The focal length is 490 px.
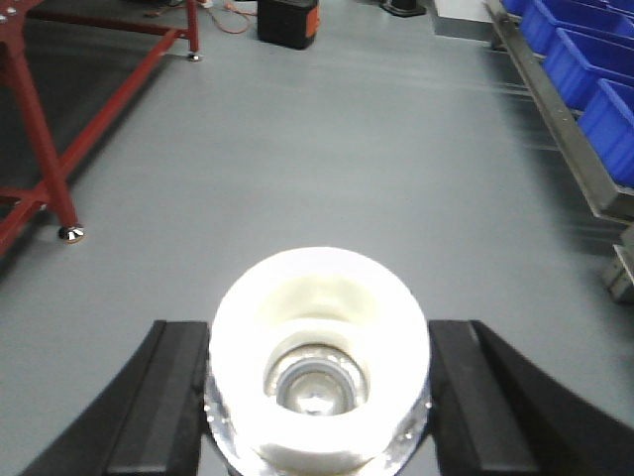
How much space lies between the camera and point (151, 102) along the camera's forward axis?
7.243 ft

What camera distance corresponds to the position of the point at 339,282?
0.349ft

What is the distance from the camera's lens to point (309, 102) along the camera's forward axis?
2.32m

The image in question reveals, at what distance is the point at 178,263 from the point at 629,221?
4.405 ft

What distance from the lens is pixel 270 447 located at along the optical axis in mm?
97

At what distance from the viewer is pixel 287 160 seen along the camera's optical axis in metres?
1.99

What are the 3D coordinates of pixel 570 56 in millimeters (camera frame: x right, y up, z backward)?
(948, 621, -1849)

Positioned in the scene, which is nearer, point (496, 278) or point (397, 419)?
point (397, 419)

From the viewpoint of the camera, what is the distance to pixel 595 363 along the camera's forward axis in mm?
1388

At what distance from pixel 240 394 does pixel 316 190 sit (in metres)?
1.76

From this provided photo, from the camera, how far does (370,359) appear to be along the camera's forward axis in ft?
0.36

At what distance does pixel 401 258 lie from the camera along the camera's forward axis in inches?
64.56

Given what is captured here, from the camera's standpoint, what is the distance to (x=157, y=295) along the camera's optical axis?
1451 mm

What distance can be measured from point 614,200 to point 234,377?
1536mm

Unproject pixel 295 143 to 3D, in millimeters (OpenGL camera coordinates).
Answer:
(-88, 333, -2074)

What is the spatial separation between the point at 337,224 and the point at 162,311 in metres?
0.66

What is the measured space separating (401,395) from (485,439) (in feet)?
0.07

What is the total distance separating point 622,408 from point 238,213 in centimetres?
127.6

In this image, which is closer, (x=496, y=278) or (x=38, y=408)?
(x=38, y=408)

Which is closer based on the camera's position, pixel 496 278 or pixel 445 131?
pixel 496 278

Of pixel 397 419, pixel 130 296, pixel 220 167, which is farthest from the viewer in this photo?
pixel 220 167

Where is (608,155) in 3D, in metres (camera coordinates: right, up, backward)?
(0.869, 0.199, -1.471)

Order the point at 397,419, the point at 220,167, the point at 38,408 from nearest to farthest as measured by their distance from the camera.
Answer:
1. the point at 397,419
2. the point at 38,408
3. the point at 220,167
